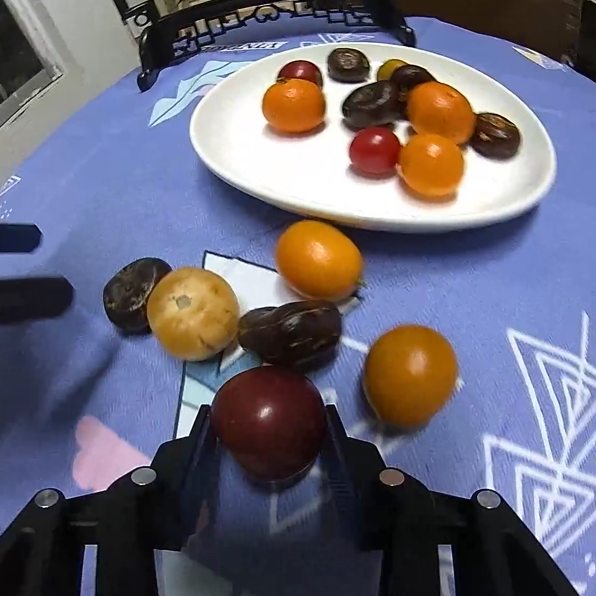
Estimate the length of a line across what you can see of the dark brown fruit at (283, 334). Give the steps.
Real span: about 3.8 cm
Edge pixels: (238, 334), (340, 334)
Apparent span = 340 - 238 = 102 px
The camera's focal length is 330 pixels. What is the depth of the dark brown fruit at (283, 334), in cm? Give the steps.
Depth = focal length * real span / apparent span = 330 * 3.8 / 102 = 12.3 cm
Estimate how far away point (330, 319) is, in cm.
11.9
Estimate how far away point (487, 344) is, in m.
0.128
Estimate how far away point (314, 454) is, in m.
0.105
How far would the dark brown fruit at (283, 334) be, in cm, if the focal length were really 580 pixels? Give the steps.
Depth = focal length * real span / apparent span = 580 * 3.8 / 102 = 21.6 cm
